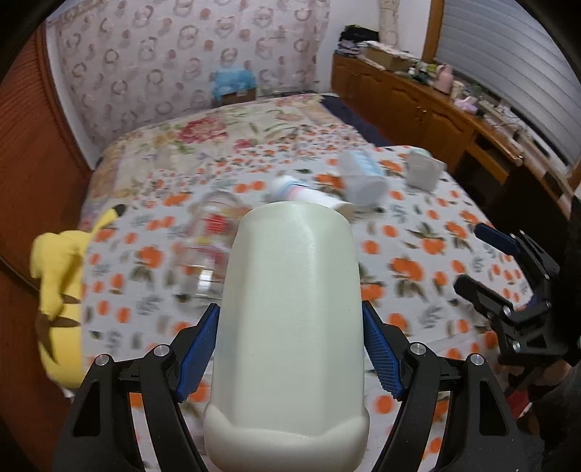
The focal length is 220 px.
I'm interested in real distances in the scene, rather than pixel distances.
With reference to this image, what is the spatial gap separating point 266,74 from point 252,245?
2.105m

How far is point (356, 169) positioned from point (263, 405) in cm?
27.5

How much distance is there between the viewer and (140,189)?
0.657 meters

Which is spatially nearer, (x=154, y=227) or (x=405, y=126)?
(x=154, y=227)

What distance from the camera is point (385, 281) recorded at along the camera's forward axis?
239 mm

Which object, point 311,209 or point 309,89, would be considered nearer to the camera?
point 311,209

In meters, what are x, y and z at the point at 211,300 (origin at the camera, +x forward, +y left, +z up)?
(0.223, 0.083, -0.057)

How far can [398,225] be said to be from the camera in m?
0.285

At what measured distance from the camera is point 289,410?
6.8cm

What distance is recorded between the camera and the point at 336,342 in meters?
0.086

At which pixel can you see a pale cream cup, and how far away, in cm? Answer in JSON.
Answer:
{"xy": [291, 309], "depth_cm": 9.0}

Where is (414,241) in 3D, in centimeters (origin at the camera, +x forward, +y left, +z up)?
(27.1, -16.9, 0.7)

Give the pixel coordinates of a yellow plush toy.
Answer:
(62, 283)

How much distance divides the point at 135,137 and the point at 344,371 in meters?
1.384

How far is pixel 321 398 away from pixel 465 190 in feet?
4.882

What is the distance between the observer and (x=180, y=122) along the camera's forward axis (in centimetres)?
102.4

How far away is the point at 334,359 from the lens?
82 millimetres

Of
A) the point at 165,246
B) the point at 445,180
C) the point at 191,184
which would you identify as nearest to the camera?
the point at 165,246

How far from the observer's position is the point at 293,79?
64.54 inches

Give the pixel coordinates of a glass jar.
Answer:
(211, 243)
